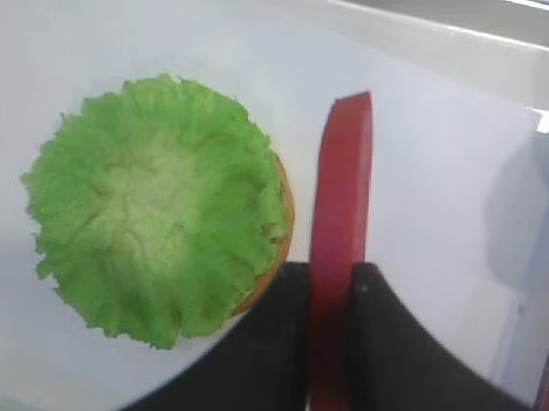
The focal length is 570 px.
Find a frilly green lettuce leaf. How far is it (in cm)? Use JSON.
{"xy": [155, 185], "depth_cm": 25.4}
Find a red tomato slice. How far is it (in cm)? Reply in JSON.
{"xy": [342, 200], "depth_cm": 10.8}
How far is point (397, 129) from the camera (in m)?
0.267
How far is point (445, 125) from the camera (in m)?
0.265
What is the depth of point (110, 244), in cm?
25.7
